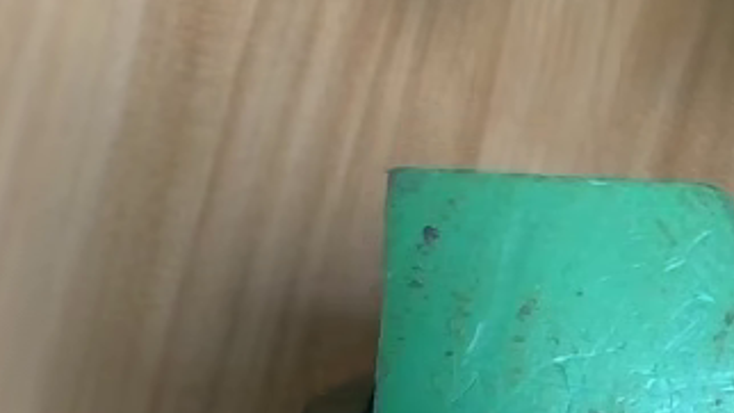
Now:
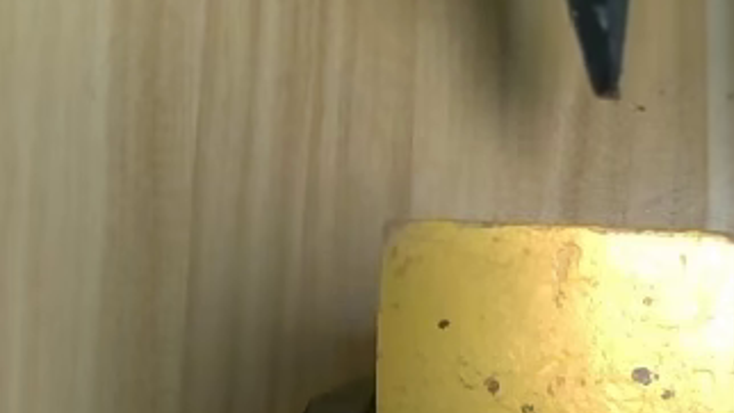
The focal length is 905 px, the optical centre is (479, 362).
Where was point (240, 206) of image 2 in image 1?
[284, 117]
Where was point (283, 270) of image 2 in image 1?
[320, 198]
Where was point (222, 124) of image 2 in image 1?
[282, 22]
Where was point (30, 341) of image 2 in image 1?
[7, 219]
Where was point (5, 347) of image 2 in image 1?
out of view
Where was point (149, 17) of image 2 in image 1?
out of view
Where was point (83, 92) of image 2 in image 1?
out of view
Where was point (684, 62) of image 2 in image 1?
out of view
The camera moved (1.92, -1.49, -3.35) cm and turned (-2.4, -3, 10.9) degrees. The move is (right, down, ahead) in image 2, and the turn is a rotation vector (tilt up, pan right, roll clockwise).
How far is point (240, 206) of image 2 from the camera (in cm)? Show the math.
Same point in image 1: (284, 117)
Lens distortion: small
Without the rotation = (284, 117) rotated by (2.4, 3, -10.9) degrees = (285, 116)
Disparity in y = 116 - 206 = -90 px
Pixels from centre = 116 - 362 = -246 px
Depth = (focal length * move down - pixels from centre * move ahead) / disparity = (905 * (-1.49) - (-246) * (-3.35)) / (-90) = (-1348.45 - 824.1) / (-90) = -2172.55 / (-90) = 24.1 cm
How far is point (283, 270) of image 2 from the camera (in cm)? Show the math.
Same point in image 1: (320, 198)
Lens distortion: small
Without the rotation = (320, 198) rotated by (2.4, 3, -10.9) degrees = (336, 189)
Disparity in y = 189 - 270 = -81 px
Pixels from centre = 189 - 362 = -173 px
Depth = (focal length * move down - pixels from centre * move ahead) / disparity = (905 * (-1.49) - (-173) * (-3.35)) / (-81) = (-1348.45 - 579.55) / (-81) = -1928 / (-81) = 23.8 cm
